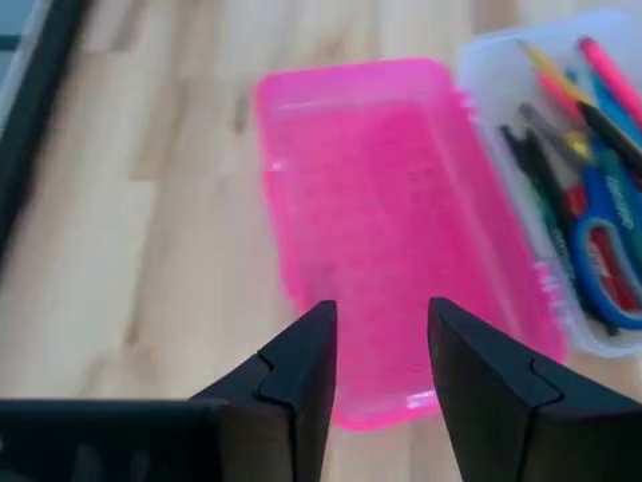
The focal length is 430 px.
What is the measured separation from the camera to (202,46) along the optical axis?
35.8 centimetres

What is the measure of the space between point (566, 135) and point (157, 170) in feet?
0.956

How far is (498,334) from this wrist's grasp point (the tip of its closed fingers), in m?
0.033

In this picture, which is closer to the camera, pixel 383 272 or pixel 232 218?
pixel 383 272

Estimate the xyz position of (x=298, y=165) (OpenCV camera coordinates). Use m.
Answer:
(-0.015, -0.053, 0.306)

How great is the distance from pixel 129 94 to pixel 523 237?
0.308 m

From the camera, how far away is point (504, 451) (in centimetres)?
6.4

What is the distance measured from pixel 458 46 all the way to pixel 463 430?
0.327 meters

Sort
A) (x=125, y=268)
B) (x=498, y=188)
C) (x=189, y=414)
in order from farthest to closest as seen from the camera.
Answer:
(x=125, y=268)
(x=498, y=188)
(x=189, y=414)

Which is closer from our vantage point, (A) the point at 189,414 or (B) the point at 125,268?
(A) the point at 189,414

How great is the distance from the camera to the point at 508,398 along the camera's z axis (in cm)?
6.2

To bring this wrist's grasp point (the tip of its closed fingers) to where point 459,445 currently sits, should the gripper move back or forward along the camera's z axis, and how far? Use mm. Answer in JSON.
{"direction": "back", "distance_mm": 25}

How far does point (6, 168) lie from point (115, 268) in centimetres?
10.9

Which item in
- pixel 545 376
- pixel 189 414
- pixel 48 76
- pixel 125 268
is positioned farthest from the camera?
pixel 48 76

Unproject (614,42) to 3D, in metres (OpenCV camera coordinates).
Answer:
(0.229, -0.155, 0.323)

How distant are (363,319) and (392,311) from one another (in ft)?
0.062

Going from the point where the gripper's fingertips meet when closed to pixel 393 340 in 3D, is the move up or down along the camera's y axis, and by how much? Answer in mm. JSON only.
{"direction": "down", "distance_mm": 40}

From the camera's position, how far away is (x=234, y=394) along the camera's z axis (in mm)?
62

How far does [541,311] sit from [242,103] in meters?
0.253

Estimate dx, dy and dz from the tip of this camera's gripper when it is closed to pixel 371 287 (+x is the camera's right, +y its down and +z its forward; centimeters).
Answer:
(1.5, 0.9, 16.2)

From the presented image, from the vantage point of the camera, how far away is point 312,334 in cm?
8.4

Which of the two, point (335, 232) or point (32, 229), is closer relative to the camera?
point (335, 232)

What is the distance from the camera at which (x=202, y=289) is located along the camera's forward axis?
282 millimetres

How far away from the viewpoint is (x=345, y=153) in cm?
30.6

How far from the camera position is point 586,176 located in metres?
0.275

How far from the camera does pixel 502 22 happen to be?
0.340 m

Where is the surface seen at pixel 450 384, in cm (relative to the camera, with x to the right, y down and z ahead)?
(2.7, 2.9, 8.7)
